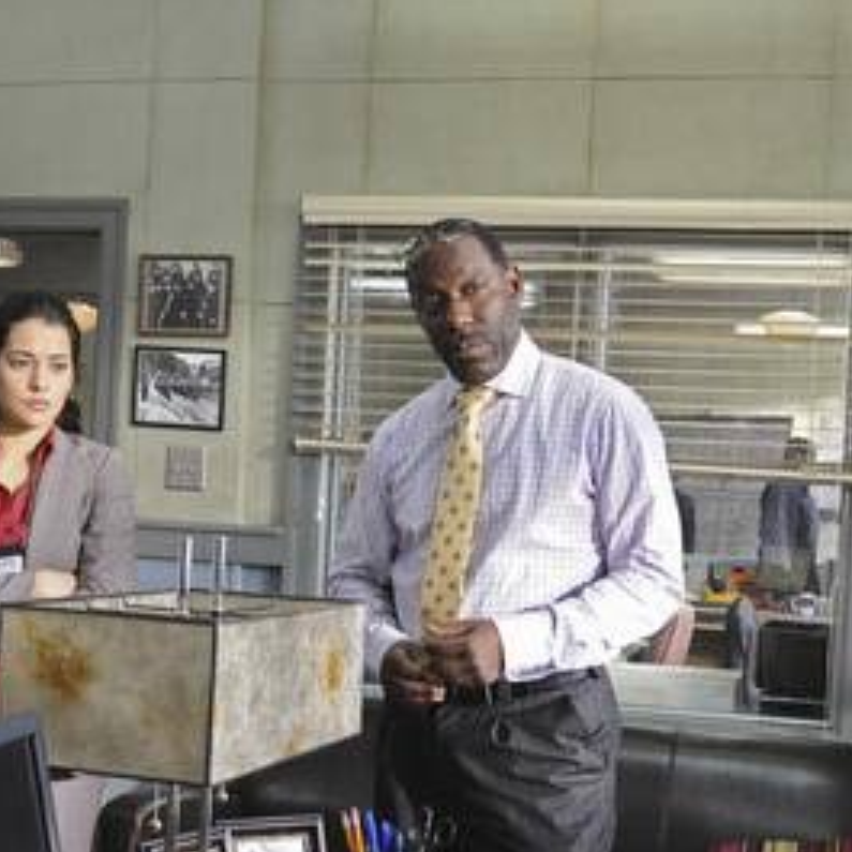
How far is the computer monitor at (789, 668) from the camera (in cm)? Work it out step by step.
Edges: (788, 618), (788, 716)
Physical size ≈ 29.5 cm
Size in pixels = 716 − 618 = 98 px
Focal length ≈ 1690 px
Distance from the camera = focal length × physical size ÷ size in pixels = 1690 × 29.5 ÷ 98 = 508.7 cm
